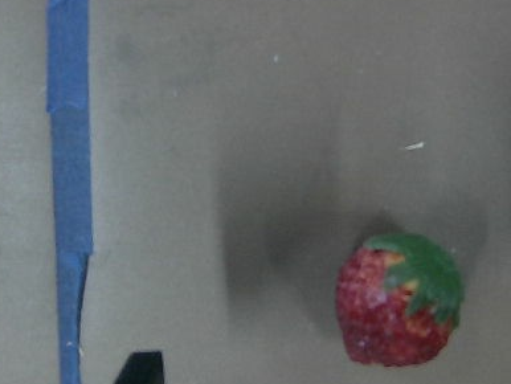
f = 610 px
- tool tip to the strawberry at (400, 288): 1.1 inches
